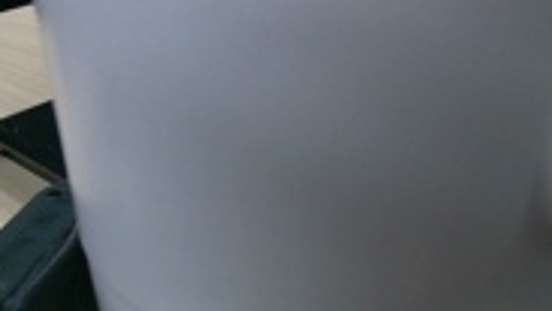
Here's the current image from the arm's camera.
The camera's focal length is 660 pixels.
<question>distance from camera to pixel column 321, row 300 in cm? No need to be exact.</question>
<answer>5 cm</answer>
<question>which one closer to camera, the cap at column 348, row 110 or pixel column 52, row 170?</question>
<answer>The cap at column 348, row 110</answer>
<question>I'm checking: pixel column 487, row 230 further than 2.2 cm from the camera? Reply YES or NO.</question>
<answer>YES</answer>
